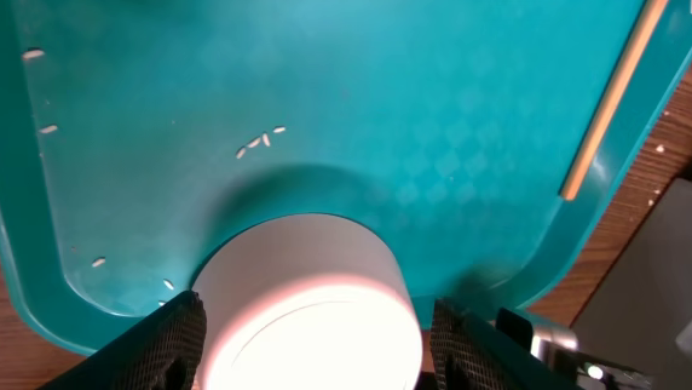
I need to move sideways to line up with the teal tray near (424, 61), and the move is 0.046 metres to the right.
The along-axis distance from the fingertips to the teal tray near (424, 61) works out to 0.103 metres.
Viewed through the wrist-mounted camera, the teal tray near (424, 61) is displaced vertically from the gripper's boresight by 0.041 metres up.
